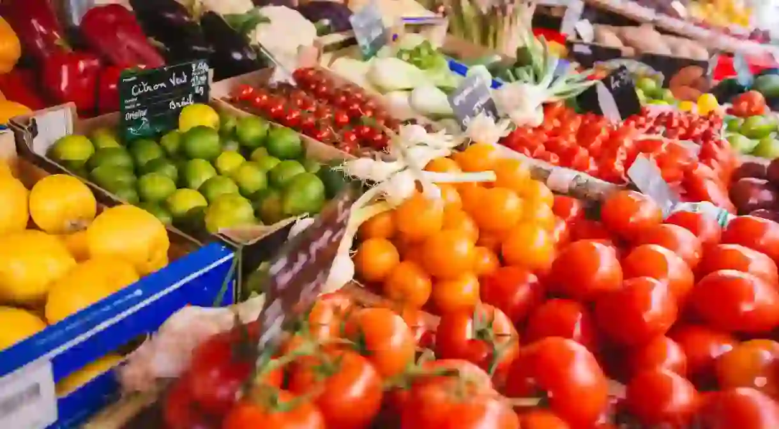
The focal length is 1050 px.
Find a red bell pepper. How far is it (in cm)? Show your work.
Location: (119, 38)
Edge pixels: (85, 13), (160, 66)
Apparent size = √((160 − 85)² + (66 − 13)²) = 92 px
Real size ≈ 12.6 cm
Distance = focal length × real size ÷ apparent size = 1050 × 12.6 ÷ 92 = 143.8 cm
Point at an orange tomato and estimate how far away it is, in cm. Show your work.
Location: (528, 247)
Edge pixels: (502, 243), (554, 252)
Apparent size = √((554 − 502)² + (252 − 243)²) = 53 px
Real size ≈ 5.5 cm
Distance = focal length × real size ÷ apparent size = 1050 × 5.5 ÷ 53 = 109.0 cm
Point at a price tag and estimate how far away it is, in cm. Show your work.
Location: (302, 268)
Edge pixels: (258, 348), (352, 185)
Apparent size = √((352 − 258)² + (348 − 185)²) = 188 px
Real size ≈ 13.6 cm
Distance = focal length × real size ÷ apparent size = 1050 × 13.6 ÷ 188 = 76.0 cm
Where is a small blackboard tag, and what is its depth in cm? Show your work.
Location: (159, 96)
Edge pixels: (120, 120), (208, 68)
Apparent size = √((208 − 120)² + (120 − 68)²) = 102 px
Real size ≈ 12.2 cm
Distance = focal length × real size ÷ apparent size = 1050 × 12.2 ÷ 102 = 125.6 cm
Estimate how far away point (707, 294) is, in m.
0.972
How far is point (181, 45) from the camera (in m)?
1.548
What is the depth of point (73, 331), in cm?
86.7
